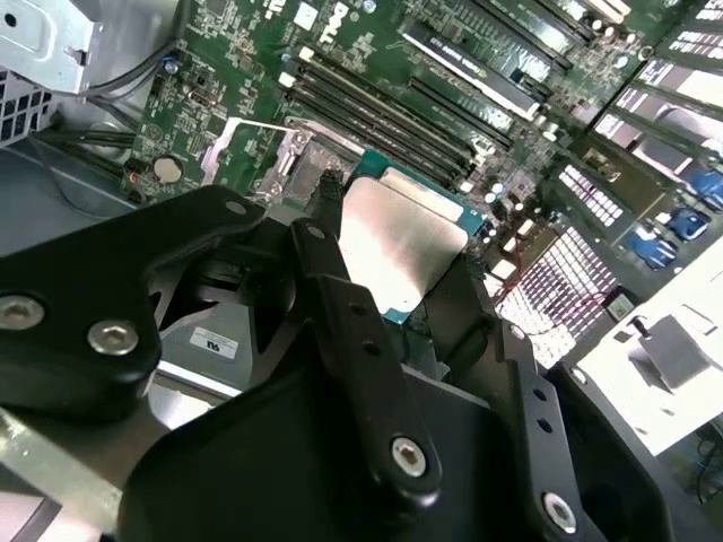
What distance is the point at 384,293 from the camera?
0.156 meters

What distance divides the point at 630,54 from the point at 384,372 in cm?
33.3

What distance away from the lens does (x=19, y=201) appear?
0.973 feet

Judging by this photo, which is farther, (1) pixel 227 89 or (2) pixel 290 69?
(1) pixel 227 89

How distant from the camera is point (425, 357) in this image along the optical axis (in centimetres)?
38.7

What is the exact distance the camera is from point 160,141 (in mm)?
335

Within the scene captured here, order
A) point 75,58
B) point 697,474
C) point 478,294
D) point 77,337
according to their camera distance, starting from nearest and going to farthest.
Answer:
point 77,337, point 478,294, point 75,58, point 697,474

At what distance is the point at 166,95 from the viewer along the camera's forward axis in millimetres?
317

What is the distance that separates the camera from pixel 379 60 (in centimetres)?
30.4

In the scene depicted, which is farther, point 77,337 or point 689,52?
point 689,52

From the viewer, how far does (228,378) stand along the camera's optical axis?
0.274 metres

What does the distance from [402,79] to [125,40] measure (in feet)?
0.641

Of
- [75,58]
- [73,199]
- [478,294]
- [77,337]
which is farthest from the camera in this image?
[73,199]

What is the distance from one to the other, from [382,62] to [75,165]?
0.832 feet

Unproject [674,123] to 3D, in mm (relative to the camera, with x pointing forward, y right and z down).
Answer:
(333, 237, -109)

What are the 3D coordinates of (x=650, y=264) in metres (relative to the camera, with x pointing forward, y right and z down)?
(0.245, 0.160, -0.002)

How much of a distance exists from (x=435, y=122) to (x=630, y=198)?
139 mm

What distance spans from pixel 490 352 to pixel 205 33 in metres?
0.290

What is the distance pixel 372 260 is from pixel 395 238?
0.011 metres

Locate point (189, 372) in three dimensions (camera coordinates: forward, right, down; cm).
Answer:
(25.4, -9.7, 5.9)

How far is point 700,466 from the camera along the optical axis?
6.656ft

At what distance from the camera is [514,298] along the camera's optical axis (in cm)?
36.1

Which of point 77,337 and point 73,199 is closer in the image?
point 77,337
